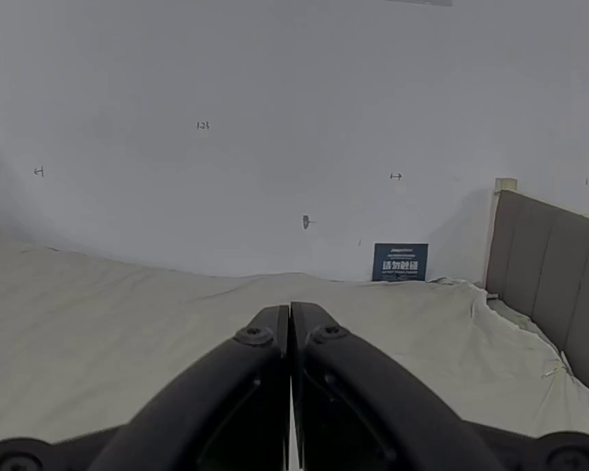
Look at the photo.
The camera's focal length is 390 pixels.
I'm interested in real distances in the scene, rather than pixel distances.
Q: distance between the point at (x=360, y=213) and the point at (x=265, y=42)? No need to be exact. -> 613 millimeters
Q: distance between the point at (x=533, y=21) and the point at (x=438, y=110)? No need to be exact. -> 498 millimeters
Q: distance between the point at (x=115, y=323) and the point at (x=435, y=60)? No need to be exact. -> 1164 millimeters
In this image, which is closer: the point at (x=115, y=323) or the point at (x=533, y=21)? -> the point at (x=115, y=323)
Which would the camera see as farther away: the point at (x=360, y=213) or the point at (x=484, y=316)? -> the point at (x=360, y=213)
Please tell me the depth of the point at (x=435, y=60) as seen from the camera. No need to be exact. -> 1082 millimeters
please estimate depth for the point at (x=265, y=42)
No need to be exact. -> 1091 millimeters
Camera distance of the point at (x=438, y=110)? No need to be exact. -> 1126 millimeters
